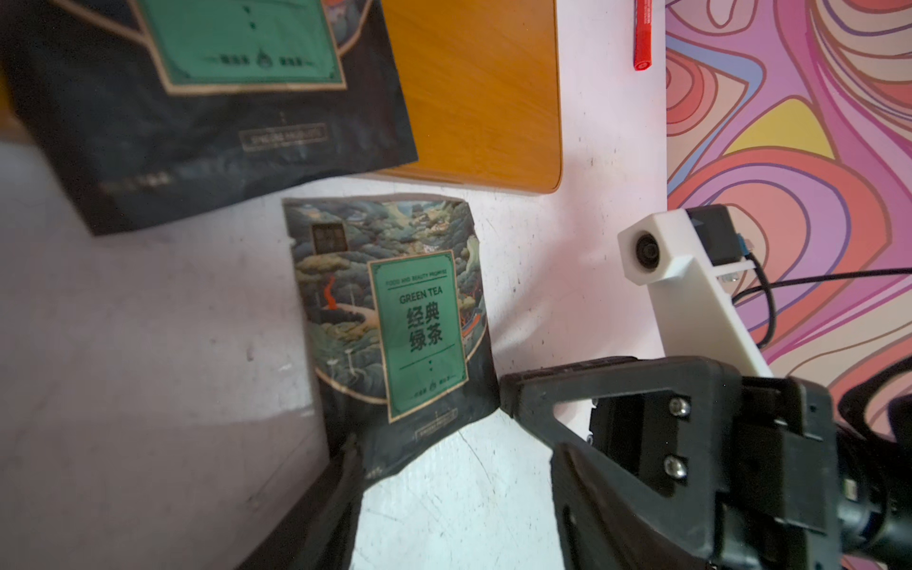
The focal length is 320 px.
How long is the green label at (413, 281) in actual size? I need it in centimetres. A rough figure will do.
5 cm
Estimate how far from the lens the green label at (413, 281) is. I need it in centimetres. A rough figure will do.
11 cm
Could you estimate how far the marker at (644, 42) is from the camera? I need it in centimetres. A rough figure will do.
33 cm
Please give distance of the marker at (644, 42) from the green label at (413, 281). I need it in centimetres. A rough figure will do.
38 cm
